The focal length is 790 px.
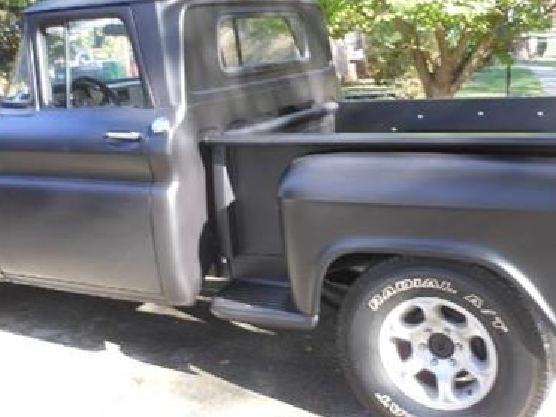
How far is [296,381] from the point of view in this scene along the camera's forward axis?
12.3 ft

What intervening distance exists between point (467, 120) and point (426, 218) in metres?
1.72

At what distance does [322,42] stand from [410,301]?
7.42 feet

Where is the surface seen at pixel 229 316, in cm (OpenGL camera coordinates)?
(-21, -46, -340)

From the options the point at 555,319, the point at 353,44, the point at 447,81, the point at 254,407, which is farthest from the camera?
the point at 353,44

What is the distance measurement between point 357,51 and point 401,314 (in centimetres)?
1567

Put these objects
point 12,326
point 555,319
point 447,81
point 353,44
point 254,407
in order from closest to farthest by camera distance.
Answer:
point 555,319, point 254,407, point 12,326, point 447,81, point 353,44

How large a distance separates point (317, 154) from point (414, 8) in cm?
307

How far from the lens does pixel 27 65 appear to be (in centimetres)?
386

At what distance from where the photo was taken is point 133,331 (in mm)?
4428

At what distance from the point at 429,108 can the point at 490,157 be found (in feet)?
5.74

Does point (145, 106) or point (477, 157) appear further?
point (145, 106)

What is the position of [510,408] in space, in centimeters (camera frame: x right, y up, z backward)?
(85, -73, -294)

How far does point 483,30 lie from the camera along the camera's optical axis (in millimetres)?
6578

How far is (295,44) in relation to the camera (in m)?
4.59

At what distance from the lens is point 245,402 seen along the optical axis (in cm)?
356

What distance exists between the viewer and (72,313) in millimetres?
4778

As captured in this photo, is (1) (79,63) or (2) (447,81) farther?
(2) (447,81)

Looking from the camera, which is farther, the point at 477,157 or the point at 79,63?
the point at 79,63

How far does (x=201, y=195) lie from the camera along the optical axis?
3.54 meters

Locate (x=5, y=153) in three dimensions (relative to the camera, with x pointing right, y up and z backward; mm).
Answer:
(-1369, 277, -3897)

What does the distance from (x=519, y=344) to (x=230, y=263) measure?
4.46ft

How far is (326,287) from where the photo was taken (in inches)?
137
